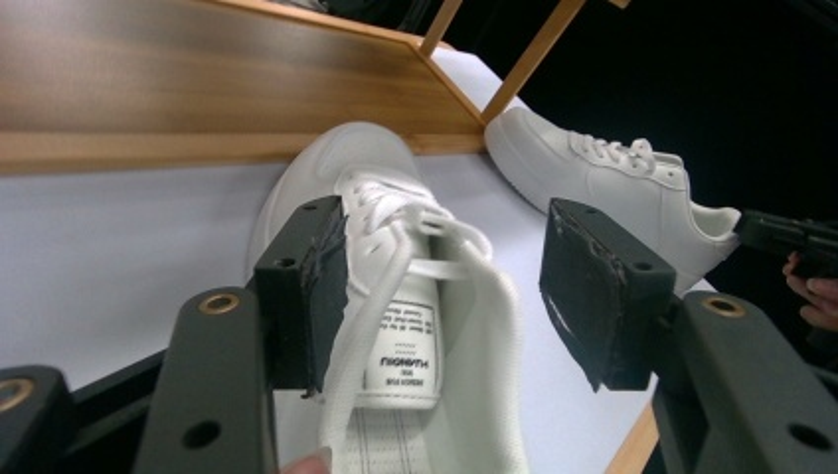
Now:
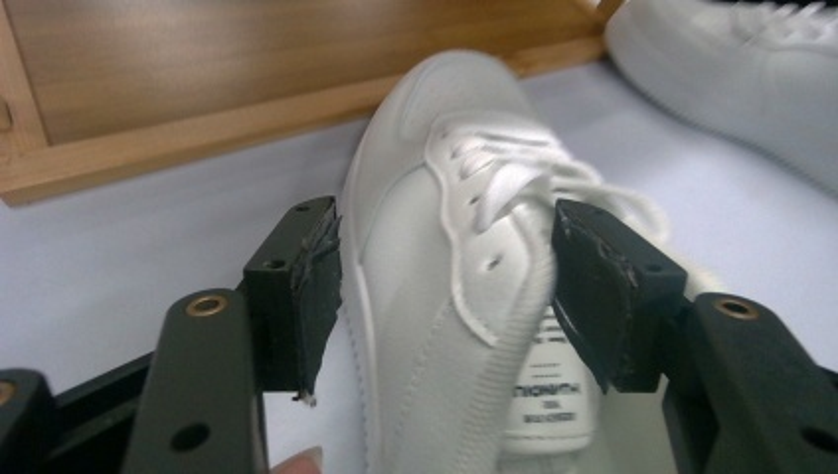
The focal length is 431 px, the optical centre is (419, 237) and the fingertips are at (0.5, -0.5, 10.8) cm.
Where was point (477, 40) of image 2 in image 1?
[385, 119]
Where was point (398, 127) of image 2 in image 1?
[315, 169]
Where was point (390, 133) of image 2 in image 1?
[308, 172]
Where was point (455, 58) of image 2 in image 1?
[366, 127]
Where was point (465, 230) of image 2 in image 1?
[358, 234]
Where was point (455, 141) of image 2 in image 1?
[358, 182]
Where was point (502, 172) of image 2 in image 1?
[386, 199]
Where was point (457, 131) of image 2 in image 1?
[360, 176]
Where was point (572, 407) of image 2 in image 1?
[421, 376]
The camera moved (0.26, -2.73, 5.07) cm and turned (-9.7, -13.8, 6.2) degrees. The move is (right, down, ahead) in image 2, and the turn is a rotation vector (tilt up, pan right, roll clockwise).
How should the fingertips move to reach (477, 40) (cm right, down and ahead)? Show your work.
In image 1: (385, 119)
Lens distortion: small
Corrected for the turn = (385, 119) rotated by (9.7, 13.8, -6.2) degrees = (473, 34)
Shift in y = 34 - 40 = -6 px, too small to triangulate
Depth: about 33.0 cm
Right of the camera = (x - centre x) * depth / focal length = (477 - 419) * 33.0 / 431 = 4.4 cm
Down from the camera = (y - centre y) * depth / focal length = (40 - 237) * 33.0 / 431 = -15.1 cm
Offset = (right, down, depth) - fingertips = (4.4, -15.1, 33.0) - (0.5, -0.5, 10.8) = (3.9, -14.6, 22.2) cm
If I closed now, would that point be between the fingertips? no
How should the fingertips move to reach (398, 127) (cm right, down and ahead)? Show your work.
In image 1: (315, 169)
Lens distortion: small
Corrected for the turn = (315, 169) rotated by (9.7, 13.8, -6.2) degrees = (408, 101)
Shift in y = 101 - 127 = -26 px
Pixels from centre = 101 - 237 = -136 px
Depth = (focal length * move down - pixels from centre * move ahead) / shift = (431 * (-2.73) - (-136) * 5.07) / (-26) = (-1176.63 - (-689.52)) / (-26) = -487.11 / (-26) = 18.7 cm
Right of the camera = (x - centre x) * depth / focal length = (398 - 419) * 18.7 / 431 = -0.9 cm
Down from the camera = (y - centre y) * depth / focal length = (127 - 237) * 18.7 / 431 = -4.8 cm
Offset = (right, down, depth) - fingertips = (-0.9, -4.8, 18.7) - (0.5, -0.5, 10.8) = (-1.4, -4.3, 7.9) cm
If I closed now, would that point be between the fingertips? no
